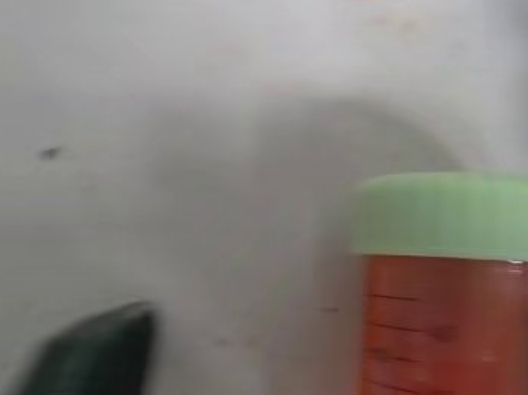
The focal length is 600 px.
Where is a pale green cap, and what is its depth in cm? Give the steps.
Pixel: (482, 217)
Edges: (463, 257), (467, 173)
Size in pixels = √((467 - 463)² + (257 - 173)²) = 84 px
Physical size ≈ 1.2 cm
Depth = focal length · physical size / size in pixels = 600 · 1.2 / 84 = 8.6 cm
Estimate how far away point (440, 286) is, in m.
0.090
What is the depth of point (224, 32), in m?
0.106
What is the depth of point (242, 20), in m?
0.107
